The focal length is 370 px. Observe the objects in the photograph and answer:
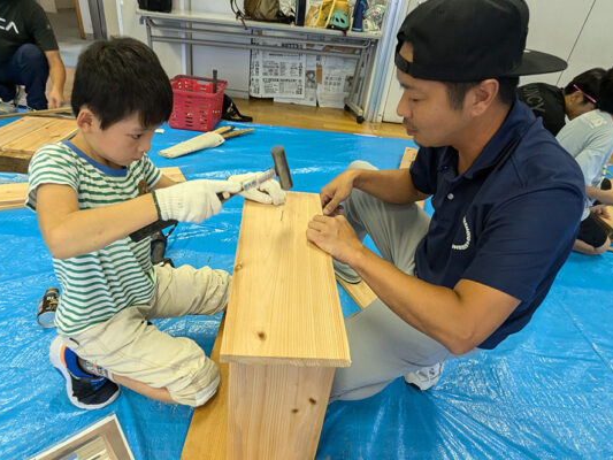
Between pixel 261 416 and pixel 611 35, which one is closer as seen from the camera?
pixel 261 416

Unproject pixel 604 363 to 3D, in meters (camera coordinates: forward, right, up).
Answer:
(1.72, 1.40, -0.63)

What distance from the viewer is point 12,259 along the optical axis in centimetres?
178

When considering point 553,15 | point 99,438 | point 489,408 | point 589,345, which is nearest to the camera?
point 99,438

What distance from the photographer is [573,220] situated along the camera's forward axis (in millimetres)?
884

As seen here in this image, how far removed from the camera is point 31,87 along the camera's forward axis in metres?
3.17

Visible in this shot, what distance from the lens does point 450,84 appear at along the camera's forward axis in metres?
0.94

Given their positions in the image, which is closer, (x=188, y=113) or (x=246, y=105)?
(x=188, y=113)

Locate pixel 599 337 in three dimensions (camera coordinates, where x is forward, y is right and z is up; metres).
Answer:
(1.86, 1.49, -0.55)

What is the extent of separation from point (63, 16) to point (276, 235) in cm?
937

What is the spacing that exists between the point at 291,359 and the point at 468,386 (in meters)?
1.12

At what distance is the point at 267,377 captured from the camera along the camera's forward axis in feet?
2.89

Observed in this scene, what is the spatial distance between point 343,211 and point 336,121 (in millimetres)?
2958

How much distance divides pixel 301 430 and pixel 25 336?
1.21 meters

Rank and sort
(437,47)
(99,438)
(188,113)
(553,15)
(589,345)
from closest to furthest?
(437,47)
(99,438)
(589,345)
(188,113)
(553,15)

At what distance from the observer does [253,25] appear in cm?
397

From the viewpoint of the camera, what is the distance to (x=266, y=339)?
2.73 ft

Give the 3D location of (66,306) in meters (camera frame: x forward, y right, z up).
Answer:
(1.10, -0.72, -0.23)

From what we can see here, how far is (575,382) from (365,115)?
3.79 m

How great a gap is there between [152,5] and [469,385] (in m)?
4.48

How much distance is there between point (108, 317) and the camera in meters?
1.15

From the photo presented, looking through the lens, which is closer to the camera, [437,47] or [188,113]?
[437,47]

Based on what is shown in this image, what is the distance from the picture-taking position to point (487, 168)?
1054mm
